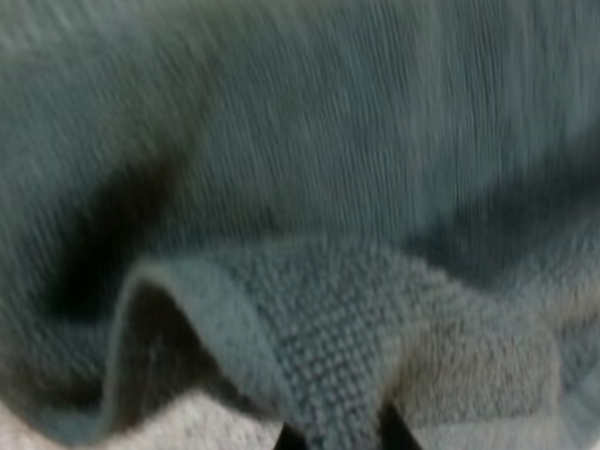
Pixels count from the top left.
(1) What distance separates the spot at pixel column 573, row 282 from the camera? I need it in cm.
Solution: 15.3 cm
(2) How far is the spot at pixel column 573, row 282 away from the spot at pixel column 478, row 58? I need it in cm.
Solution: 5.8 cm
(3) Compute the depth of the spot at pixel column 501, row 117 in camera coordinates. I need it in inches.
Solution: 5.6 in
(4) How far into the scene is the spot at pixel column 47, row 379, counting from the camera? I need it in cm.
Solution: 11.5 cm
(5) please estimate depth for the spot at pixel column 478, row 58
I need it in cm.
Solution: 13.8 cm
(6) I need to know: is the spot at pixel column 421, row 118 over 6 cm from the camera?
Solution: yep
